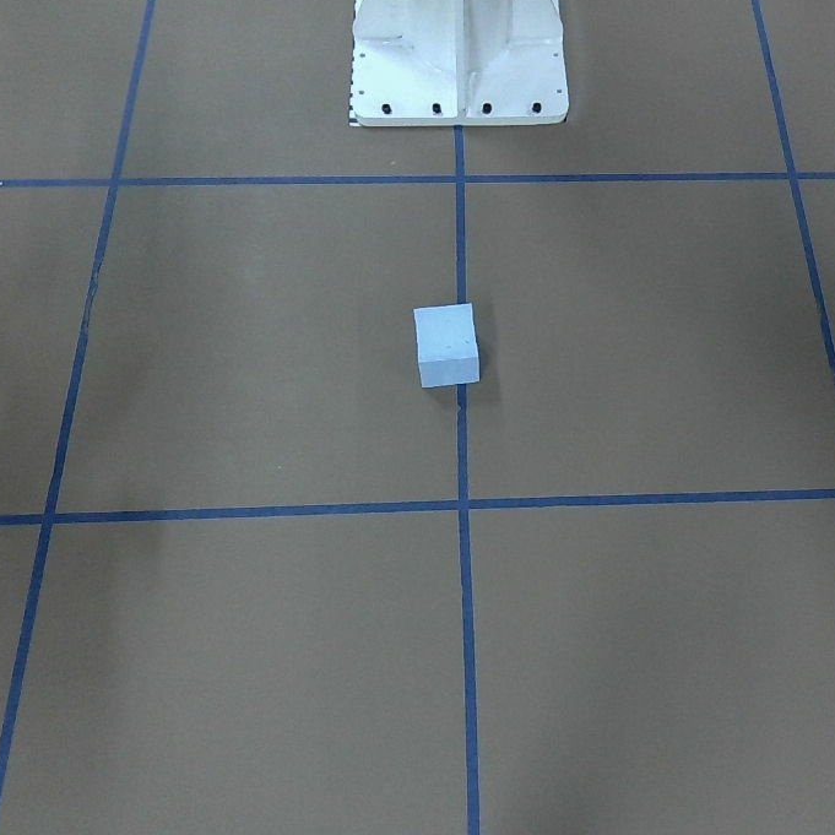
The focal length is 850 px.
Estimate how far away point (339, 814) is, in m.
0.720
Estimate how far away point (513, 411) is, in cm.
87.7
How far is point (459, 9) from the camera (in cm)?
94.2
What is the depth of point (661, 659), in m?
0.781
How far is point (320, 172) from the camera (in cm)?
99.0
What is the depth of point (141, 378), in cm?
87.6
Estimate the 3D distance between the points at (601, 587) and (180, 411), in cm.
45.6
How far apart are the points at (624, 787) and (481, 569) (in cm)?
22.9
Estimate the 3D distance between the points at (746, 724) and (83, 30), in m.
1.111
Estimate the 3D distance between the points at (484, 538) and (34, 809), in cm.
43.9
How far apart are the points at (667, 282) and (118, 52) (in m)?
0.741
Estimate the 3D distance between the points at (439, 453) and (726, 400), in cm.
30.5
